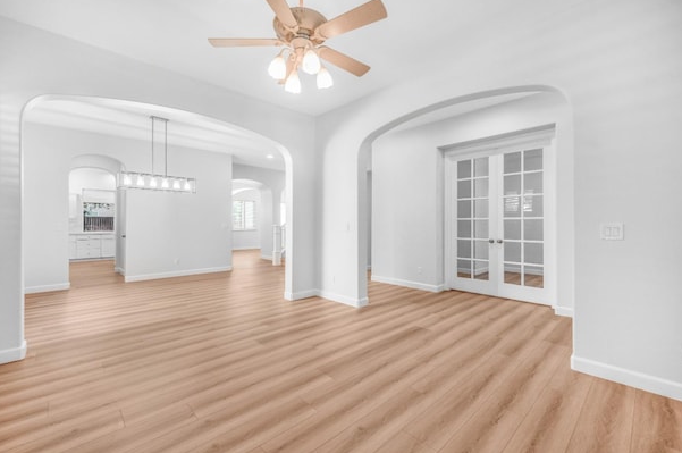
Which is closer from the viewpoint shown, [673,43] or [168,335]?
[673,43]

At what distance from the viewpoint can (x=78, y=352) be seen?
2.78 metres

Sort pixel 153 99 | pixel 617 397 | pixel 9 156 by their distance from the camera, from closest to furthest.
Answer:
pixel 617 397
pixel 9 156
pixel 153 99

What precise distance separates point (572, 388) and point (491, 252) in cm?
299

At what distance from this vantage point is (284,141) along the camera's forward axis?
4.65 meters

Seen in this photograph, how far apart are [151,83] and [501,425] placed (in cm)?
448

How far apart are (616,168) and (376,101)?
2752mm

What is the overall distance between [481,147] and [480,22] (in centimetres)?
262

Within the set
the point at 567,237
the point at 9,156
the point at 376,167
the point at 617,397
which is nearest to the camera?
the point at 617,397

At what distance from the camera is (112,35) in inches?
111

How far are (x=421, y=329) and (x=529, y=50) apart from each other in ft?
9.77

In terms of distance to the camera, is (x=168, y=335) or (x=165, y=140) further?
(x=165, y=140)

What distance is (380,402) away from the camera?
79.9 inches

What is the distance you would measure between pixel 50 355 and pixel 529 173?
6.27 m

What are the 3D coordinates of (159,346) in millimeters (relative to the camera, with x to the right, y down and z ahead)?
(-1822, 1205, 2929)

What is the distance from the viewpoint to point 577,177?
2525 mm

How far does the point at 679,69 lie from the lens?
2120mm

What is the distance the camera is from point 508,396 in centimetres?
213

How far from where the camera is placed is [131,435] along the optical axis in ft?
5.52

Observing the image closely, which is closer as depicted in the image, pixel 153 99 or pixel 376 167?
pixel 153 99

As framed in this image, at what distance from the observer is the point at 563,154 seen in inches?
155

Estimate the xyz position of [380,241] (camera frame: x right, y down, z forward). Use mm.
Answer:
(821, 308, 6215)

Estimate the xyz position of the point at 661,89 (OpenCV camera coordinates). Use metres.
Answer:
(2.28, -0.98, 2.17)
